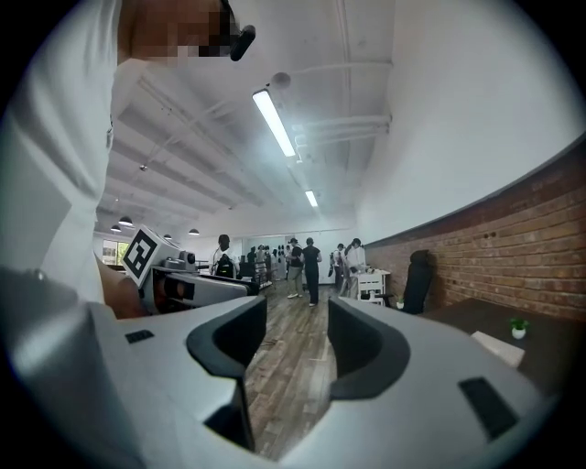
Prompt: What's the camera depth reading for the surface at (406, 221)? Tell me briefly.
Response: The surface at (406, 221) sits 1.49 meters from the camera.

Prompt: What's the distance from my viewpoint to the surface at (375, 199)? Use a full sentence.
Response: Seen from the camera, the surface at (375, 199) lies at a depth of 2.57 meters.

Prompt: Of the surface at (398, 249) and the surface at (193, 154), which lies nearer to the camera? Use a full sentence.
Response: Between the surface at (398, 249) and the surface at (193, 154), the one more in the foreground is the surface at (398, 249).

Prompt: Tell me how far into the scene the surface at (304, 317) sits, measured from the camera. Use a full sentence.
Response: The surface at (304, 317) lies at roughly 2.46 meters from the camera.

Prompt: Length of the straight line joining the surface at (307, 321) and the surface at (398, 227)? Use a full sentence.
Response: The 3D distance between the surface at (307, 321) and the surface at (398, 227) comes to 2.21 meters.

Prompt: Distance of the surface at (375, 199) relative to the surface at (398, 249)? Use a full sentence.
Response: From the surface at (398, 249) to the surface at (375, 199) it is 1.12 meters.

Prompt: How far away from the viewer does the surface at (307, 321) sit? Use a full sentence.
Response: Measured from the camera, the surface at (307, 321) is 2.29 meters away.

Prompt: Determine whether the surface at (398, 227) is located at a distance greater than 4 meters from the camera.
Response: Nope

